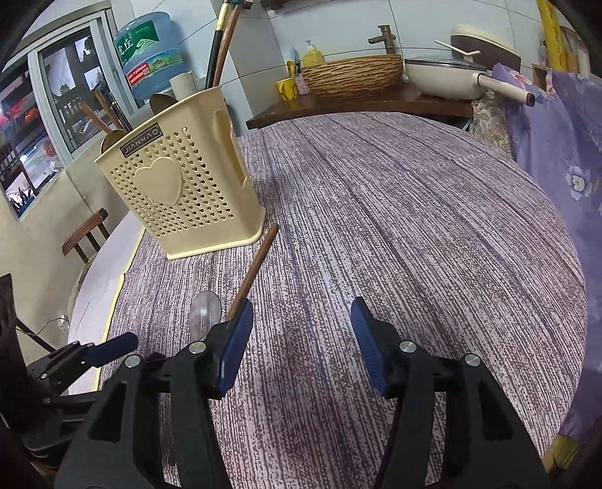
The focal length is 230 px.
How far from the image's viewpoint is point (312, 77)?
63.1 cm

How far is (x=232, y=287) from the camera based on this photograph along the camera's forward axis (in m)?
0.199

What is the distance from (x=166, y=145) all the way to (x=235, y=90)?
812 mm

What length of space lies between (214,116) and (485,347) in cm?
26.5

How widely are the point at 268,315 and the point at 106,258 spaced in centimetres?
37.5

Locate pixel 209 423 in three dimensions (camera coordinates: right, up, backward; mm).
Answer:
(-25, -49, -45)

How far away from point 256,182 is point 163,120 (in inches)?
7.87

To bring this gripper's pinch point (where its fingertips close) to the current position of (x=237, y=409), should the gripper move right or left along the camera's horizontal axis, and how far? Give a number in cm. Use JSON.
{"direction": "left", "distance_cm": 4.3}

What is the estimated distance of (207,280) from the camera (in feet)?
0.699

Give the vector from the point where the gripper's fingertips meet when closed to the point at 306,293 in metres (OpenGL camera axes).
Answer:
(0.003, -0.002, -0.047)

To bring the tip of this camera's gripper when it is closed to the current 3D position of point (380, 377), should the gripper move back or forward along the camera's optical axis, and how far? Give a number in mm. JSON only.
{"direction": "back", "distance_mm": 60}

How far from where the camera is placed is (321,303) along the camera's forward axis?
0.166 meters

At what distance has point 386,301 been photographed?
0.152 metres

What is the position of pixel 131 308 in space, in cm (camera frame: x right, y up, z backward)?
(-20.0, -7.7, -21.1)

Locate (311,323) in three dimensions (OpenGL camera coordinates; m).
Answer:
(0.007, -0.056, -0.157)

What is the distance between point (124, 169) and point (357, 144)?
331 mm

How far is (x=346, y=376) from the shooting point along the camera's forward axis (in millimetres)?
123

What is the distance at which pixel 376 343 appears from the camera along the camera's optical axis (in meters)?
0.080

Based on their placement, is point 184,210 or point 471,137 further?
point 471,137

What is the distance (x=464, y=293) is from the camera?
0.136m

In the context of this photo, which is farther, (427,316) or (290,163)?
(290,163)

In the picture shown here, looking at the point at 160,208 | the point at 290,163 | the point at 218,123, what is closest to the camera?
the point at 218,123

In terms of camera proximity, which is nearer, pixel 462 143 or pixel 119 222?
pixel 462 143

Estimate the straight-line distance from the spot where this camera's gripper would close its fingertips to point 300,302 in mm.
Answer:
43

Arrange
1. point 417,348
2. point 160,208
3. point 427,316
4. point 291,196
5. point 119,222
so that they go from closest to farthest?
point 417,348
point 427,316
point 160,208
point 291,196
point 119,222

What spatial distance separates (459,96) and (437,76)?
0.088 meters

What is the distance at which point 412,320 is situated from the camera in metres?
0.137
